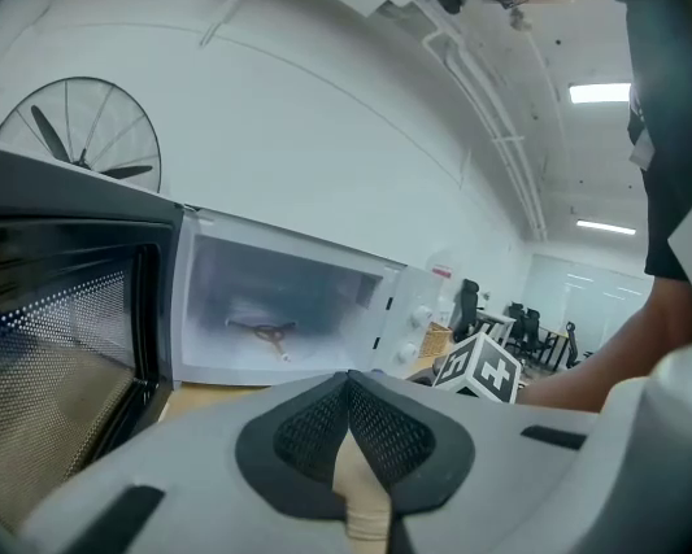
> From where this photo was taken, how far away is the surface at (508,267) in m?
3.3 meters
> Please report the distance between the lens and the surface at (382,112). I need it in m.
1.3 meters
> Estimate depth: the surface at (391,100). I need it in m.
1.3 meters
> Does the surface at (322,232) sit beyond the 0.6 meters mark from the camera? (yes/no)
yes
